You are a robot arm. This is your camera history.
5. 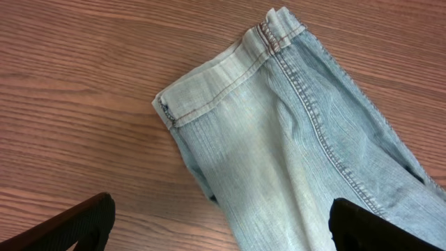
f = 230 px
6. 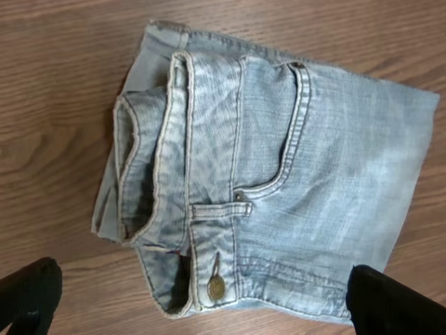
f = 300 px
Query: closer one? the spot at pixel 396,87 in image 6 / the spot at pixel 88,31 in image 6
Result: spot at pixel 88,31 in image 6
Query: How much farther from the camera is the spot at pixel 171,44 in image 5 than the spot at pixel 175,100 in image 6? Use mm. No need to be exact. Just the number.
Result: 46
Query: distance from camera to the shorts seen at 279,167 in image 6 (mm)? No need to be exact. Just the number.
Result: 260
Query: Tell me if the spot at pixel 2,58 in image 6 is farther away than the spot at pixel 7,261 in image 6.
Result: no
